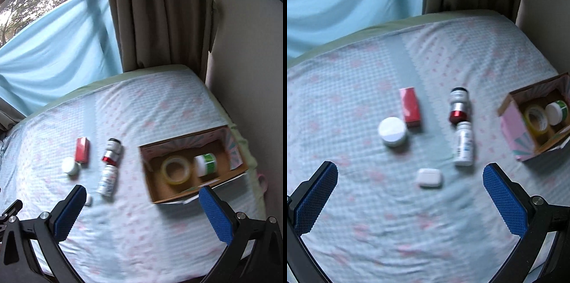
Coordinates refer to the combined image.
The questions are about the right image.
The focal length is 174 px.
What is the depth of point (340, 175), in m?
0.41
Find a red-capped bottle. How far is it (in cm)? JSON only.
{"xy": [458, 105], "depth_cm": 44.3}
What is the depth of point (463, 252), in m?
0.30
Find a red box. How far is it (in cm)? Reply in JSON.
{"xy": [410, 107], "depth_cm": 45.3}
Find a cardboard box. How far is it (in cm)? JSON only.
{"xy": [509, 122], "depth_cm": 40.5}
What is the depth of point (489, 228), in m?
0.32
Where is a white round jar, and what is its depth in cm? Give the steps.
Position in the image: (393, 131)
Edges: (385, 118), (400, 145)
Span in the image = sqrt((400 - 385)**2 + (145 - 118)**2) = 31 px
True span ~ 7.7 cm
Depth = focal length * true span / span in the image = 174 * 7.7 / 31 = 43.2 cm
